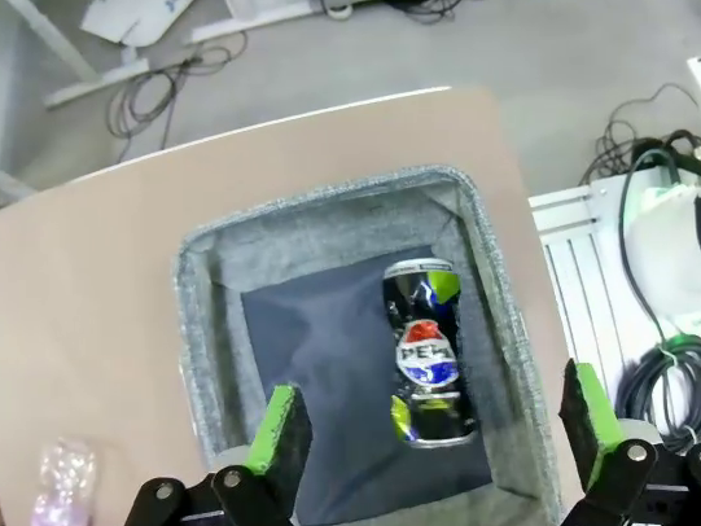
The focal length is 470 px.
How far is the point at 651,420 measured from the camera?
0.448m

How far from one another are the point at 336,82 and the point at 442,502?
3.577ft

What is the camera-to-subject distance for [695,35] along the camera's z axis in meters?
1.189

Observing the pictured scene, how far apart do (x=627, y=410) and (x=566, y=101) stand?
970 mm

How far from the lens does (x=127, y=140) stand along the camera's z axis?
1187 millimetres

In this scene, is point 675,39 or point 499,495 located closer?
point 499,495

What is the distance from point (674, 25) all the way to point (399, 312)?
163.0cm

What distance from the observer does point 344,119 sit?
0.418m

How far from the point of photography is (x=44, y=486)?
1.145 ft

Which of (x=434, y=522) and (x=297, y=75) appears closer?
(x=434, y=522)

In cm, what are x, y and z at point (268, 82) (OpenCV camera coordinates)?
(-22.1, -49.0, 119.9)

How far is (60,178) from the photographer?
1177 millimetres

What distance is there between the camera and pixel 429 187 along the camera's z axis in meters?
0.333

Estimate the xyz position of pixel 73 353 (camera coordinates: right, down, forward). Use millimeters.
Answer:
(-257, 84, 378)

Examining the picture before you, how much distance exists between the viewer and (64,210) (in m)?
0.407

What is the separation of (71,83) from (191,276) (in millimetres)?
1315

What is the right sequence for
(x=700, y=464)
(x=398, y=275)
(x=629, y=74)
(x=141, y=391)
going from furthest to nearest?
(x=629, y=74), (x=141, y=391), (x=398, y=275), (x=700, y=464)
